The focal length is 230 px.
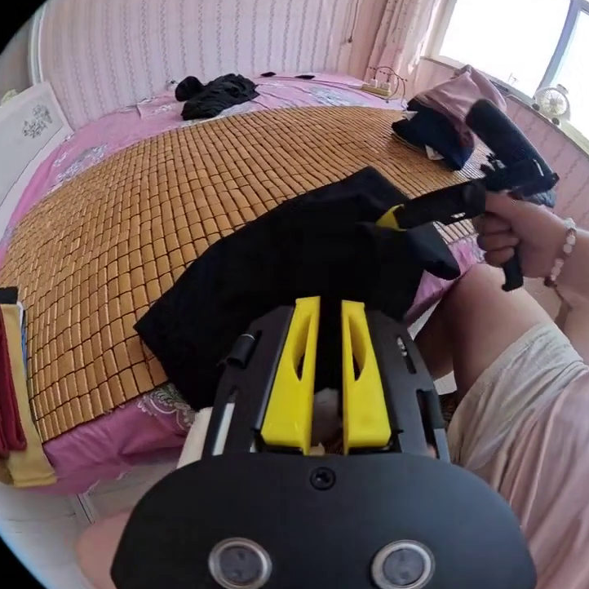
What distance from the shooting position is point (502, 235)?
0.540ft

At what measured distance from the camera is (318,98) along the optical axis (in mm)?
862

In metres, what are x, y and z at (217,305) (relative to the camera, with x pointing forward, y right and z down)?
(0.275, -0.094, 0.013)

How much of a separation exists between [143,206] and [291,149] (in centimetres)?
38.6

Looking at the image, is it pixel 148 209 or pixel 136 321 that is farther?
pixel 148 209

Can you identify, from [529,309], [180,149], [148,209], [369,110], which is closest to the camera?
[529,309]

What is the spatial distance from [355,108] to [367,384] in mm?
1165

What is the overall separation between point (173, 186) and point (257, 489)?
1.820 feet

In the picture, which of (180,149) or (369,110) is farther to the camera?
(369,110)

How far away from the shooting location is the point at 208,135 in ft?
1.960

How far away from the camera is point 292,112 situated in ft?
2.352

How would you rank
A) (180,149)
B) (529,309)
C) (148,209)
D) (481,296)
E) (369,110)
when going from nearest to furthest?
(529,309), (481,296), (148,209), (180,149), (369,110)

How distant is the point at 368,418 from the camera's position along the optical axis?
6.2 centimetres

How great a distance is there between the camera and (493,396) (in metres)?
0.184

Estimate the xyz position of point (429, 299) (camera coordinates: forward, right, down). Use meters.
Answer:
(0.370, 0.244, 0.009)

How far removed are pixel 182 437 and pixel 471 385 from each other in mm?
386

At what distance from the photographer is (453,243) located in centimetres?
37.6

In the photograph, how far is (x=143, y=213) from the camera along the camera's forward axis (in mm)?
404

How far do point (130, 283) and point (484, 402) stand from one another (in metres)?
0.519

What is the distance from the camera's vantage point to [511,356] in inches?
7.57

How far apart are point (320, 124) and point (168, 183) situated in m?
0.525

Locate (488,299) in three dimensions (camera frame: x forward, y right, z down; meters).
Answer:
(0.280, 0.306, 0.008)

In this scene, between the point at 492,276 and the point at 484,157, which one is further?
the point at 484,157
